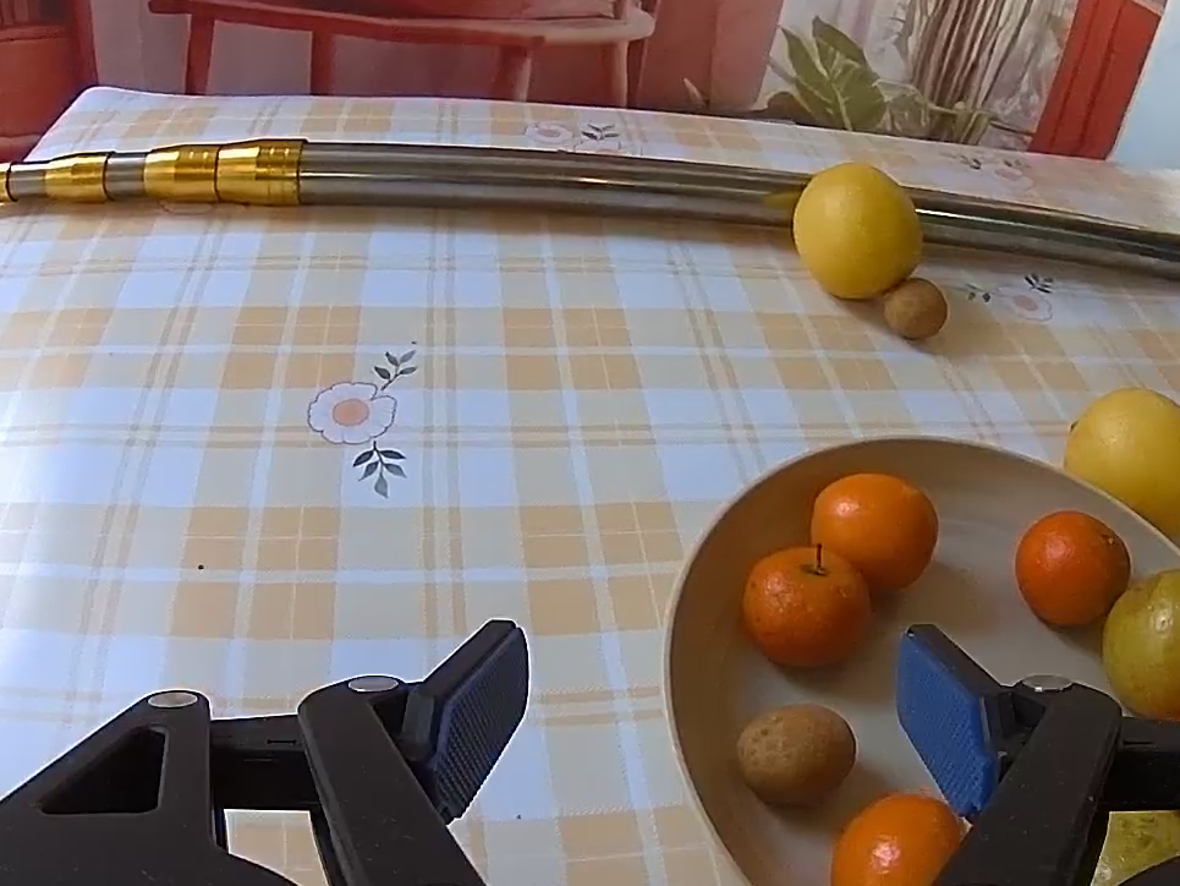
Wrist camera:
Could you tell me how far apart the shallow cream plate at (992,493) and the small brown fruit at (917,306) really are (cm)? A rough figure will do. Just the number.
11
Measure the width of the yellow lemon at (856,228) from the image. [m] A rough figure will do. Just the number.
0.05
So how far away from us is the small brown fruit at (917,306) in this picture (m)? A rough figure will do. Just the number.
0.38
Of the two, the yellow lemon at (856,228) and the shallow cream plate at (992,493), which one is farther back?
yellow lemon
